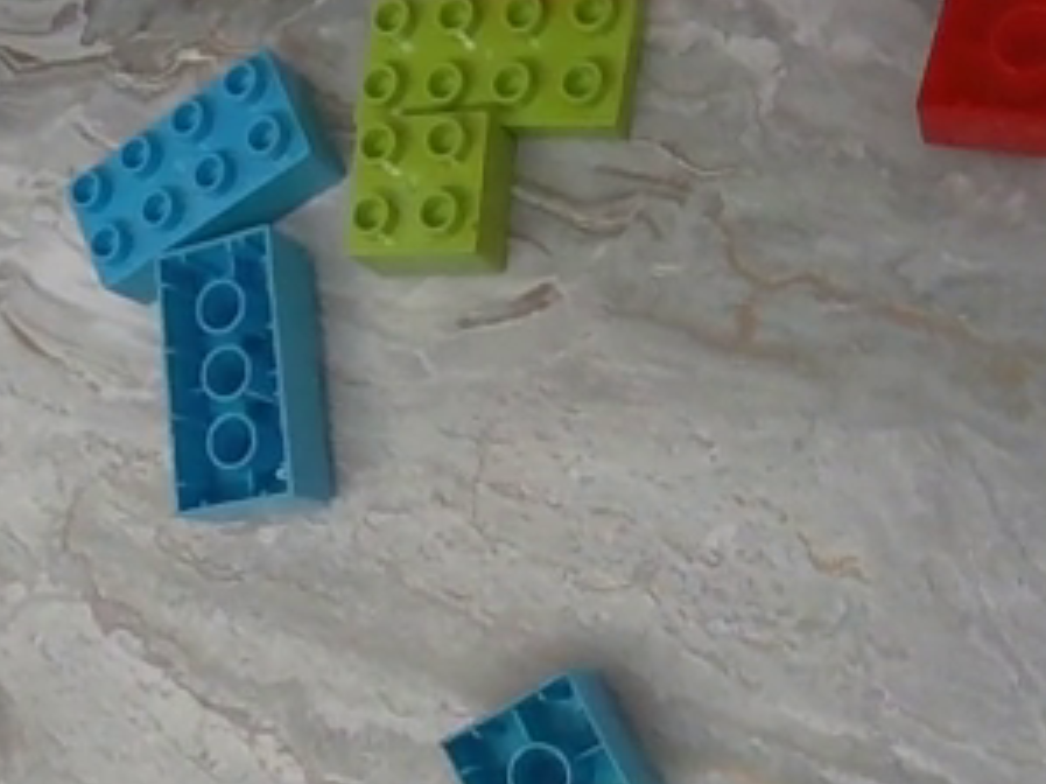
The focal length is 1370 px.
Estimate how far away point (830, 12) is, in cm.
28.3
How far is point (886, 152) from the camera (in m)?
0.28
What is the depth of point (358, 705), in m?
0.32
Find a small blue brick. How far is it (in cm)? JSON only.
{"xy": [239, 155], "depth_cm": 32.4}
